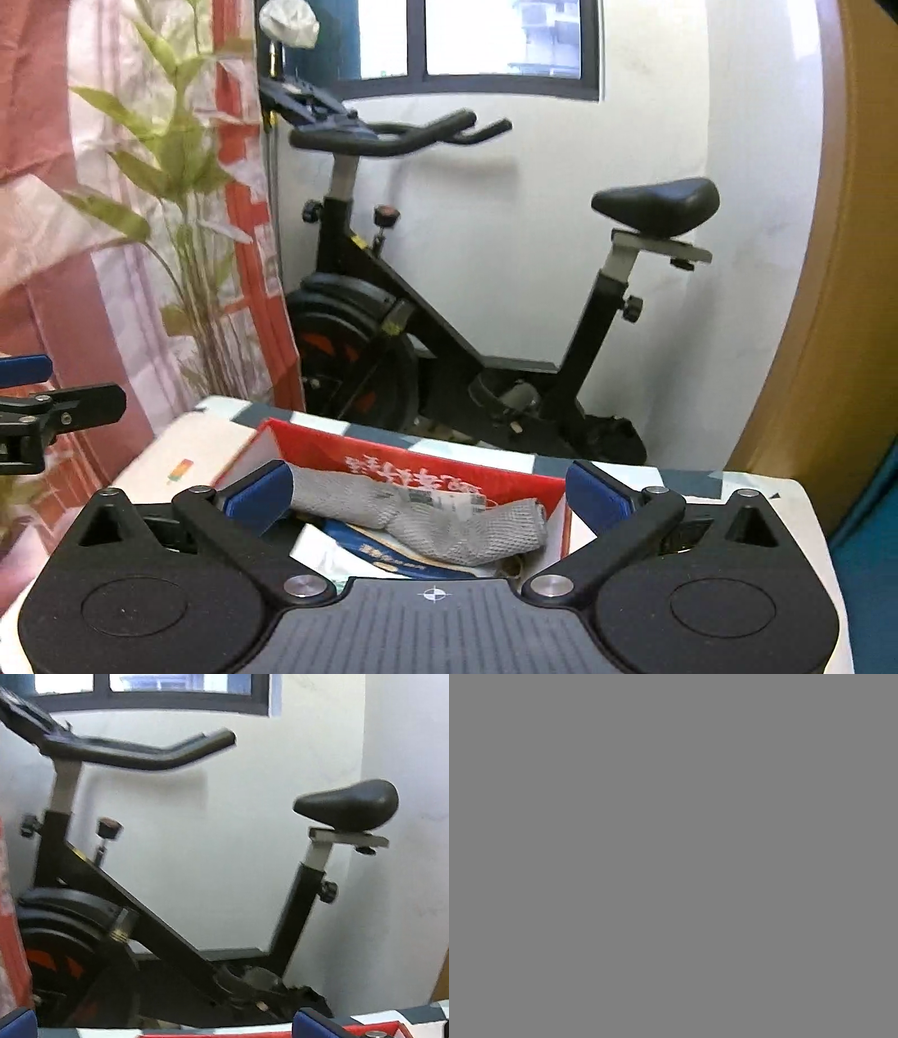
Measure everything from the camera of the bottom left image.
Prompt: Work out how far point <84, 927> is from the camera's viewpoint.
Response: Approximately 838 mm.

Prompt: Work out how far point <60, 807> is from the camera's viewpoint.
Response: Approximately 784 mm.

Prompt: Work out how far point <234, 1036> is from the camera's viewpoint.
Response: Approximately 369 mm.

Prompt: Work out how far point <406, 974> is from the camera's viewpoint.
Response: Approximately 871 mm.

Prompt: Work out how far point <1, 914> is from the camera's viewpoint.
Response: Approximately 631 mm.

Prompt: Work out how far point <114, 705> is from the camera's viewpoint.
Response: Approximately 1118 mm.

